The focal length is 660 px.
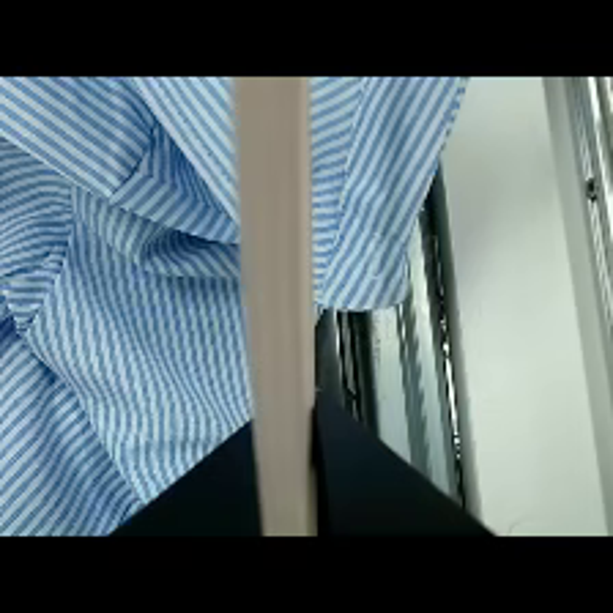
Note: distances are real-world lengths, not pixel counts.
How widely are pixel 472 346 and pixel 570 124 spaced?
4.76 inches

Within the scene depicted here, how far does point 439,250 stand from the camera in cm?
31.0

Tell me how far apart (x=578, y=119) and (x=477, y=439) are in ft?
0.534

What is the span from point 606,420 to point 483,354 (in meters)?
0.067

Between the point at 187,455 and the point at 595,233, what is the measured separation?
217mm

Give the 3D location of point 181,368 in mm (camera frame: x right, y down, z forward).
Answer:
(-40, 19, 251)

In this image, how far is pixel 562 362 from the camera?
312mm

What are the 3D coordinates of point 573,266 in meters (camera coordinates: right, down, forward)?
(0.139, -0.024, 0.317)

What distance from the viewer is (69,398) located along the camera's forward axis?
10.22 inches

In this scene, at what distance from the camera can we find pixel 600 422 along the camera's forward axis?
1.018 ft

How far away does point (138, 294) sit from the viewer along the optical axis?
0.245m

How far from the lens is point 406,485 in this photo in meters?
0.118

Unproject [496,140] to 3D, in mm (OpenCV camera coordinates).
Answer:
(103, -86, 321)

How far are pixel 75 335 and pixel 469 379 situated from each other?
0.576 feet

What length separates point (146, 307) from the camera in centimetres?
24.6

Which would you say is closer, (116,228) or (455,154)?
(116,228)

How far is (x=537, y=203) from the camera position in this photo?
320 millimetres

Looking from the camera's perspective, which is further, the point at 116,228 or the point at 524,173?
the point at 524,173

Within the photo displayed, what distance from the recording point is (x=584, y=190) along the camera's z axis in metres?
0.317

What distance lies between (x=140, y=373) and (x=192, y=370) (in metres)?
0.019
